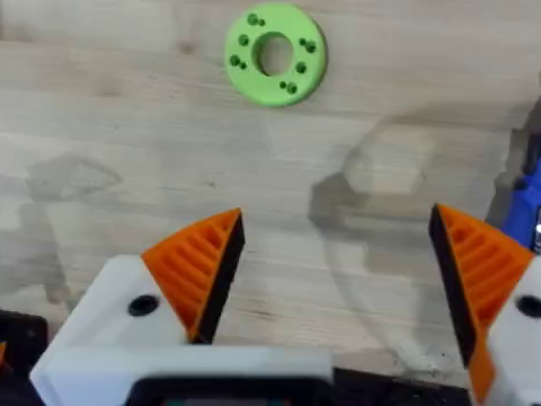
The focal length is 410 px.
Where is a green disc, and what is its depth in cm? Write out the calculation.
Position in the image: (273, 18)
Edges: (224, 54), (326, 54)
Size in the image = 326 − 224 = 102 px
Real size ≈ 9.0 cm
Depth = focal length × real size / size in the image = 410 × 9.0 / 102 = 36.2 cm
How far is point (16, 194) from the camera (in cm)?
43.8
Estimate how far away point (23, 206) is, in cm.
43.9
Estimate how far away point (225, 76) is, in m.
0.389
